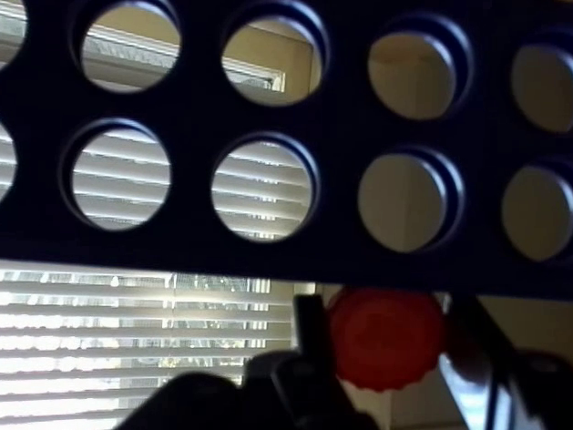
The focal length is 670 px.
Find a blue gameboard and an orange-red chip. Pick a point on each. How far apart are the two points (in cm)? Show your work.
Blue gameboard: pixel (197, 114), depth ≈ 15.2 cm
Orange-red chip: pixel (385, 340), depth ≈ 15.4 cm
Offset in the image plane ≈ 6.7 cm
Depth offset = 15.4 - 15.2 = 0.2 cm
Straight-line distance = sqrt(offset in the image plane^2 + depth offset^2) = sqrt(6.7^2 + 0.2^2) = 6.7 cm
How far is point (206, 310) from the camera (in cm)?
73.9
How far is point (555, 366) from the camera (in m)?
0.13
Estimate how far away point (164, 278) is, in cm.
71.5
